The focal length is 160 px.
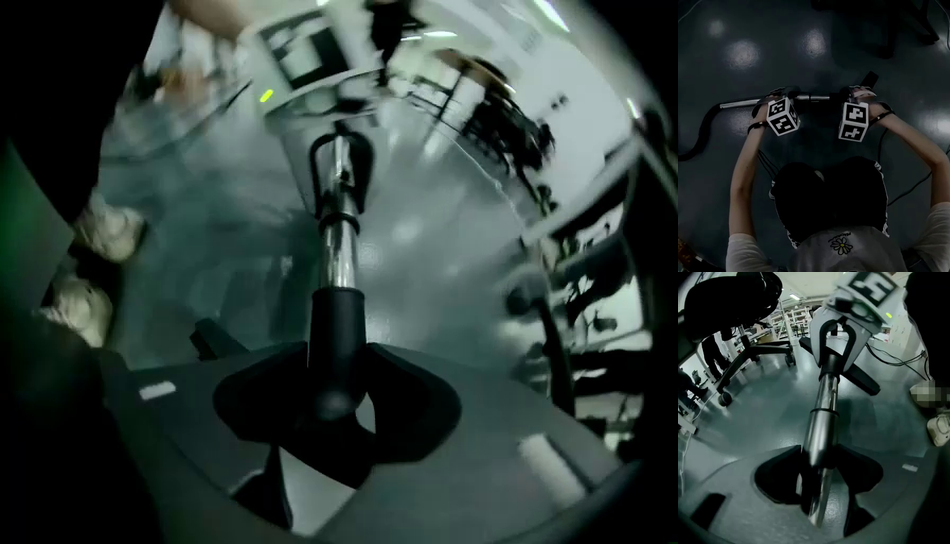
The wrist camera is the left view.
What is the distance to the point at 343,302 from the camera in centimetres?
9.3

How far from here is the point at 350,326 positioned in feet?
0.291

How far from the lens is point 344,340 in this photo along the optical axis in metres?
0.085

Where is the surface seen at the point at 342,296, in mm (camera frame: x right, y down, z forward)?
(2, 16, 94)

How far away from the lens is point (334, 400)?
0.072 m

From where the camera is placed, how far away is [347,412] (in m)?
0.071

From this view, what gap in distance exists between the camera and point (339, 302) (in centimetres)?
9.3

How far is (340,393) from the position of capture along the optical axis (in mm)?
74

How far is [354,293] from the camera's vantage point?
3.79 inches

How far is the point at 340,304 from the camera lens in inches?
3.63

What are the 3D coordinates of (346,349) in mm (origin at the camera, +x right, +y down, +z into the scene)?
(3, 44, 83)
